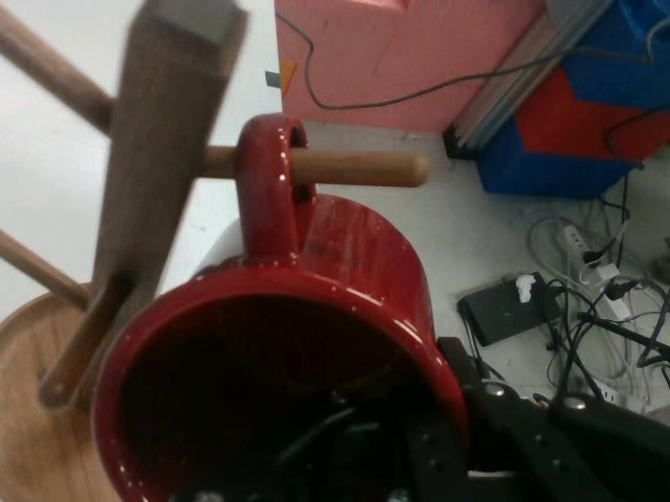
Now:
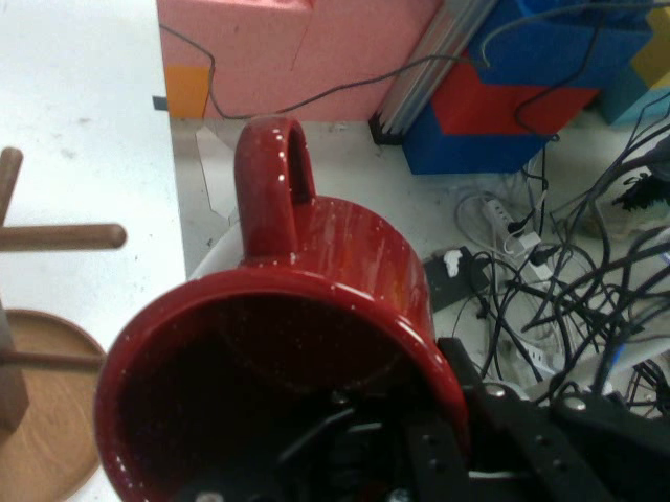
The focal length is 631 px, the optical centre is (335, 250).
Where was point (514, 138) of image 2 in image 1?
[599, 162]
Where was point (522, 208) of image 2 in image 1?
[598, 238]
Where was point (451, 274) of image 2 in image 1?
[523, 300]
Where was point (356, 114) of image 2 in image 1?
[431, 124]
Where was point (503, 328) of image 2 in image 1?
[574, 363]
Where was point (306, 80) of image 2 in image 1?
[386, 84]
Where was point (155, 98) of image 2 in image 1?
[267, 74]
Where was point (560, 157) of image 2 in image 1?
[643, 187]
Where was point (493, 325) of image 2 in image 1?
[564, 359]
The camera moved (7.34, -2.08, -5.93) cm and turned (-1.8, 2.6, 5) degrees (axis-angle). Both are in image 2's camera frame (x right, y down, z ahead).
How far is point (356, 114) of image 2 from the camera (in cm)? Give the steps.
Same point in image 1: (431, 124)
Lens distortion: small
Without the rotation = (431, 124) rotated by (1.8, -2.6, -5) degrees = (390, 97)
Disparity in x = 390 − 356 = 34 px
Pixels from centre = 390 − 335 = 55 px
Depth = (focal length × move right − pixels from centre × move ahead) / disparity = (631 × 7.34 − 55 × (-5.93)) / 34 = (4631.54 − (-326.15)) / 34 = 4957.69 / 34 = 145.8 cm
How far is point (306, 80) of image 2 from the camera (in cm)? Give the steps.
Same point in image 1: (386, 84)
Lens distortion: small
Without the rotation = (386, 84) rotated by (1.8, -2.6, -5) degrees = (342, 60)
Disparity in x = 342 − 306 = 36 px
Pixels from centre = 342 − 335 = 7 px
Depth = (focal length × move right − pixels from centre × move ahead) / disparity = (631 × 7.34 − 7 × (-5.93)) / 36 = (4631.54 − (-41.51)) / 36 = 4673.05 / 36 = 129.8 cm
